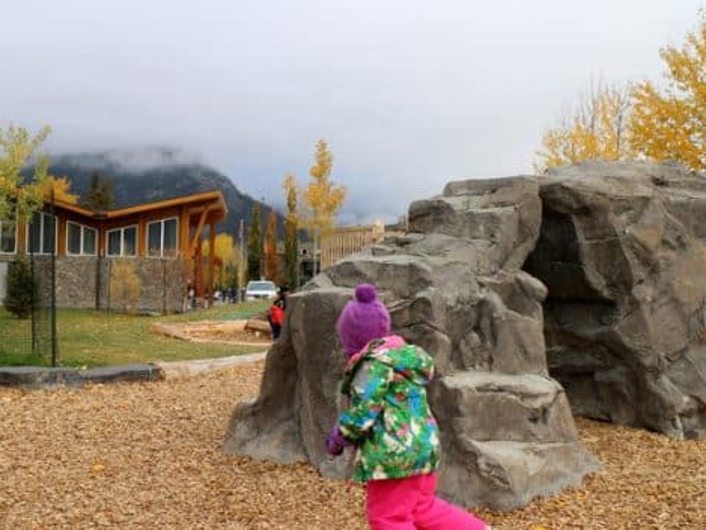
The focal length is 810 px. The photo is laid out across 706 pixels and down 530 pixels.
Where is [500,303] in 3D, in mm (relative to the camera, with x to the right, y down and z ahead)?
(1342, 352, 7351)

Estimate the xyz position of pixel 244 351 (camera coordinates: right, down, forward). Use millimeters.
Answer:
(-2388, 1909, 17637)

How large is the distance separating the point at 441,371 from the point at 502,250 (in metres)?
1.93

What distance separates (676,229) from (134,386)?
7702 mm

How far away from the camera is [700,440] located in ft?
28.4

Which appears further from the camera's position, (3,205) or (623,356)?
(3,205)

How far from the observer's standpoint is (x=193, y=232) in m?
38.9

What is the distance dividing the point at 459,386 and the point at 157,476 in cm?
274

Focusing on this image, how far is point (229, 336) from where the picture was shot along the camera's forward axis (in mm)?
21503

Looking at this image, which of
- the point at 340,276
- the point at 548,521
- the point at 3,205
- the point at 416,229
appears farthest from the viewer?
the point at 3,205

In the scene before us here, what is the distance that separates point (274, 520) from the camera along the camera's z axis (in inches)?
226

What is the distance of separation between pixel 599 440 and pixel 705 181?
3.85 metres

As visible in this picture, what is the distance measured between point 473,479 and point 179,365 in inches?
328

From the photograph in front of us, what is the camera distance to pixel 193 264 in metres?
36.6

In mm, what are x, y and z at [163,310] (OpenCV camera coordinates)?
(-7209, 1751, 30464)

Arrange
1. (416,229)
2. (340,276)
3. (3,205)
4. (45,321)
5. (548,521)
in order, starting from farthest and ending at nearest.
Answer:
1. (45,321)
2. (3,205)
3. (416,229)
4. (340,276)
5. (548,521)

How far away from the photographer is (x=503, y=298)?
25.1ft

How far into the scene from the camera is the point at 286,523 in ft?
18.6

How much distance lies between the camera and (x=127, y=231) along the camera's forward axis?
1408 inches

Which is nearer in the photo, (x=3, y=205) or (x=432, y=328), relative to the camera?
(x=432, y=328)

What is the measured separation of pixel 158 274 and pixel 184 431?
930 inches

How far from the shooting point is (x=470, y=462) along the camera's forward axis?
6006 mm

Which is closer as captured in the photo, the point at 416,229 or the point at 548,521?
the point at 548,521
